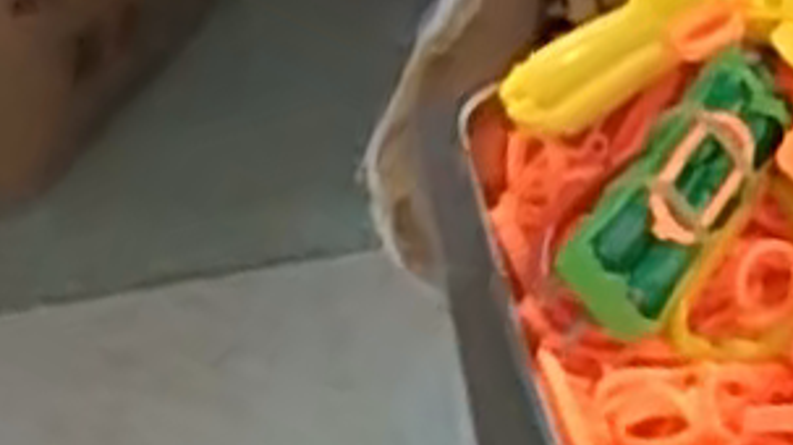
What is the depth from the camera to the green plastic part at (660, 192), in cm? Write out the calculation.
Edges: (771, 60), (584, 311)
Physical size across the line of sight ≈ 8.9 cm
Size in pixels = √((771 - 584)² + (311 - 60)²) = 313 px
Focal length ≈ 1970 px
Distance from the camera = focal length × physical size / size in pixels = 1970 × 8.9 / 313 = 56.0 cm
